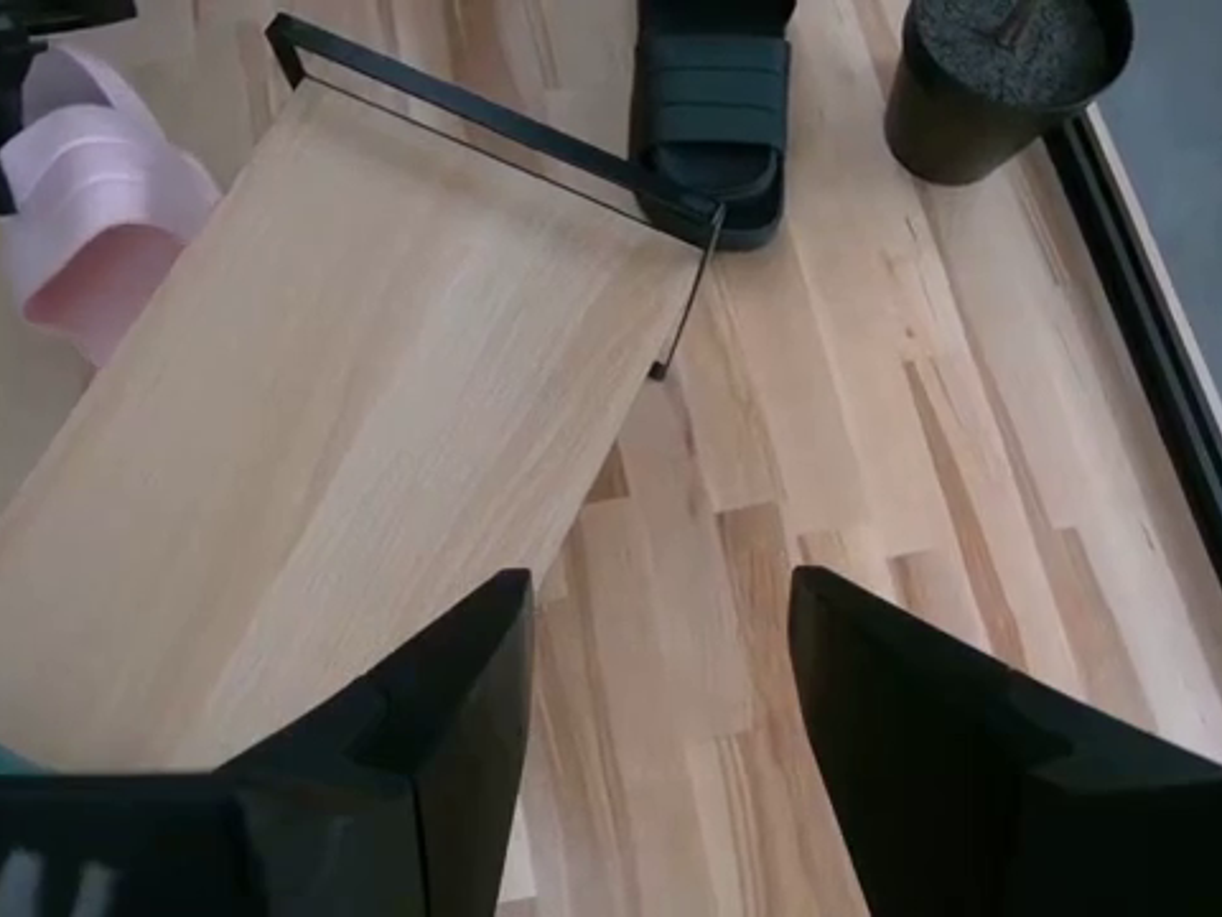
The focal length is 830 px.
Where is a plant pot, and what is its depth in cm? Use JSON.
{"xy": [961, 128], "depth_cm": 46.9}
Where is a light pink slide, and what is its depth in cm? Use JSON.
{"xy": [115, 194], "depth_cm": 35.8}
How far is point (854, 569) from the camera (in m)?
0.467
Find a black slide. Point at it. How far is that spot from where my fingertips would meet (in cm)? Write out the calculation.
Where the fingertips would meet: pixel (673, 601), depth ≈ 10.9 cm
Black slide: pixel (711, 47), depth ≈ 48.4 cm
Forward = object depth − fingertip depth = 48.4 − 10.9 = 37.5 cm
Right of the fingertips ≈ 5.9 cm
Down from the fingertips ≈ -26.1 cm
Total distance = √(forward² + right² + down²) = √(37.5² + 5.9² + (-26.1)²) = 46.1 cm
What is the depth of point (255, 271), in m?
0.341
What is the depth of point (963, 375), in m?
0.499
